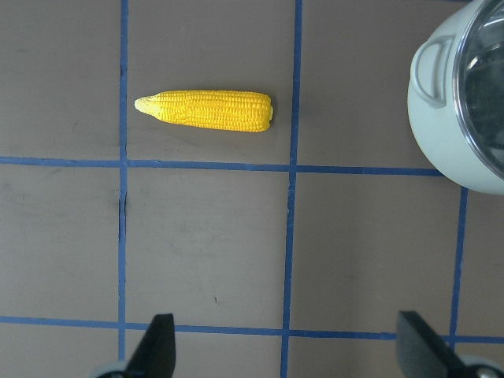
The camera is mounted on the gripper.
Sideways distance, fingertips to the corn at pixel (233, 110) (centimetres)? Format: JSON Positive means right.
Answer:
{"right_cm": -3.9}
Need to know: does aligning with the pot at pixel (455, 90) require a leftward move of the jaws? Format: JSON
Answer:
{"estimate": false}
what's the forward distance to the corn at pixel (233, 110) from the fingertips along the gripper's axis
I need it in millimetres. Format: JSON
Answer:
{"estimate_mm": 316}
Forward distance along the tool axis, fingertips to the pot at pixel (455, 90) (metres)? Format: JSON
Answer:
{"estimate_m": 0.222}
